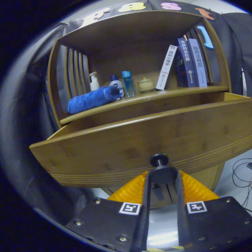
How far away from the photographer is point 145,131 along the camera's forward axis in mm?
142

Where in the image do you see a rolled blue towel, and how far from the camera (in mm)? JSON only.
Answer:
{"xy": [93, 99], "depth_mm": 348}

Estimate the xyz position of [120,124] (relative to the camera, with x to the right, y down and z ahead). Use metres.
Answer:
(-0.007, -0.002, 0.144)

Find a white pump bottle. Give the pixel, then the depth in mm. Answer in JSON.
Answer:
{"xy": [93, 82], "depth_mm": 527}

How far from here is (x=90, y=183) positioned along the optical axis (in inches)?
7.27

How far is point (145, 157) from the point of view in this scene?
6.12 inches

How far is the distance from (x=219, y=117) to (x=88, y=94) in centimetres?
36.3

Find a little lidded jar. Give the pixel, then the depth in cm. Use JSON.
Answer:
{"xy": [145, 85], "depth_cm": 49.7}

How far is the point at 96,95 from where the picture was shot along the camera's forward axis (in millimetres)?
345

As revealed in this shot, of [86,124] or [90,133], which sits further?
[86,124]

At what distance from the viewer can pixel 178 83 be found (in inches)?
20.02

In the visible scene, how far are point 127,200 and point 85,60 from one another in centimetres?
69.2

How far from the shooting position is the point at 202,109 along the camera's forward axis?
123 millimetres

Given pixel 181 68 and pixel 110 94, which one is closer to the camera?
pixel 110 94

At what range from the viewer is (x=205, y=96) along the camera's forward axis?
0.330 m

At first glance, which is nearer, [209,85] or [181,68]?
[209,85]

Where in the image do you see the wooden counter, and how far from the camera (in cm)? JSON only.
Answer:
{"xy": [179, 92], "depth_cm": 26.3}

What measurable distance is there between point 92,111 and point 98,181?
20.5cm

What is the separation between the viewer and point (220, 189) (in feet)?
1.607

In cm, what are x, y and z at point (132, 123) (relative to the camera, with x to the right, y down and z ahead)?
(0.7, -0.3, 14.1)

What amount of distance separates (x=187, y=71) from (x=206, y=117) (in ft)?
1.142
